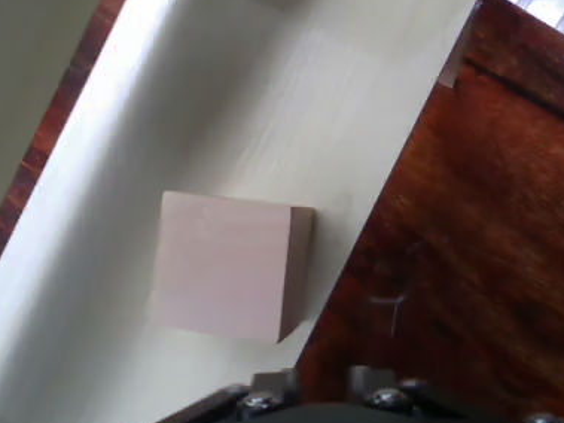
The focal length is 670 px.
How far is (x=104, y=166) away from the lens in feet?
1.202

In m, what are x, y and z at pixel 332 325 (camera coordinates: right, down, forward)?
(0.046, 0.102, 0.604)

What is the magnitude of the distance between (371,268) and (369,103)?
0.282 metres

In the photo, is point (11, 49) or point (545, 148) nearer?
point (11, 49)

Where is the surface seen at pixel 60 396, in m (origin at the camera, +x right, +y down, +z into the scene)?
(-0.117, 0.098, 0.372)

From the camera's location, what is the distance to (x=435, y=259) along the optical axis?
0.586m

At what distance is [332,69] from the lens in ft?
1.123

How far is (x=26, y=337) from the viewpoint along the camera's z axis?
14.73 inches

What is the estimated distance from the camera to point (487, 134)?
578 mm

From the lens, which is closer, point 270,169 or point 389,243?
point 270,169

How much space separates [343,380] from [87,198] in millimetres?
323

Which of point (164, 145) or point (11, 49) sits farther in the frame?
point (164, 145)

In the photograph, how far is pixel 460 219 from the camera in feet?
1.909

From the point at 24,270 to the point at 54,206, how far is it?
38mm

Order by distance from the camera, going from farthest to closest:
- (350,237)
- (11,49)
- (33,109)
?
(350,237), (33,109), (11,49)

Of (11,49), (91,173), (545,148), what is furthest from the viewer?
(545,148)

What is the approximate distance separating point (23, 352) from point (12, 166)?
0.109 m

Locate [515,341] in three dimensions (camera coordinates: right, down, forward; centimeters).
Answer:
(20.2, 11.3, 57.2)

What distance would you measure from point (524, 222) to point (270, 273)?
35.6 cm

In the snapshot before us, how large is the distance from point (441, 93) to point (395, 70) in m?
0.266

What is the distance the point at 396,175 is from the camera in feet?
1.948

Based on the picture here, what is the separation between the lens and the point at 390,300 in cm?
59.4

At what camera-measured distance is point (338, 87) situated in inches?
13.45
